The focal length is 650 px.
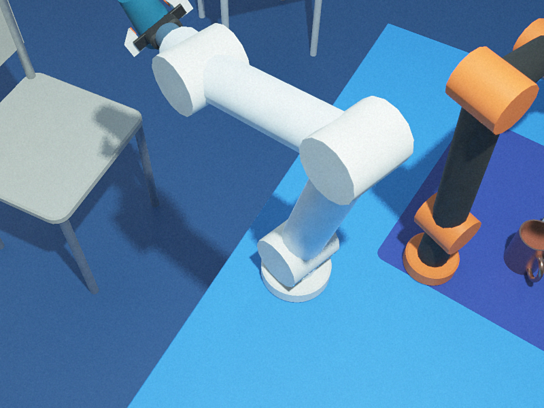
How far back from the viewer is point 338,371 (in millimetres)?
1132

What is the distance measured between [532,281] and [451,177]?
0.363 m

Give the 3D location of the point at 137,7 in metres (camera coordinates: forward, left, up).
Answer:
(1.073, 0.221, 0.322)

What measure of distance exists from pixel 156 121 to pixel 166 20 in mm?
1517

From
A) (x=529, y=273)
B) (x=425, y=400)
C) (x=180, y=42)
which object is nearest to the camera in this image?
(x=180, y=42)

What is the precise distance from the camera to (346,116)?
2.683 ft

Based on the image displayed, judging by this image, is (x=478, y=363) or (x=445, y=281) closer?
(x=478, y=363)

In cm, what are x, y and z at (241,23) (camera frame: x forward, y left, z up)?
(287.6, 13.6, 79.5)

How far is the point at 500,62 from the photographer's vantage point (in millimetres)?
811

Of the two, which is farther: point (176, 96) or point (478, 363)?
point (478, 363)

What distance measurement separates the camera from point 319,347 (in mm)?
1156

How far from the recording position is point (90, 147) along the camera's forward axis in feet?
6.157

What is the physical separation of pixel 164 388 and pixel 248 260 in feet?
0.940

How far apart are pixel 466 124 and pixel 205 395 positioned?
2.014ft

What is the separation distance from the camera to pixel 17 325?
80.95 inches

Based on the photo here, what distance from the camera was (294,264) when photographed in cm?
110.4

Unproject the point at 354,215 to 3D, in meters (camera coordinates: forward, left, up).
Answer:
(1.316, -0.166, -0.023)

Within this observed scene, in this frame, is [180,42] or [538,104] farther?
[538,104]

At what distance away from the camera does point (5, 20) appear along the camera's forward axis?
1835 mm

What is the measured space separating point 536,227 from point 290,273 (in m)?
0.483

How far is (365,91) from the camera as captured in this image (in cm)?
151.1

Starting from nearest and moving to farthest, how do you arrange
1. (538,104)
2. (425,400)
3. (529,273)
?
(425,400) → (529,273) → (538,104)

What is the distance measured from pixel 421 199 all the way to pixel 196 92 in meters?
0.603
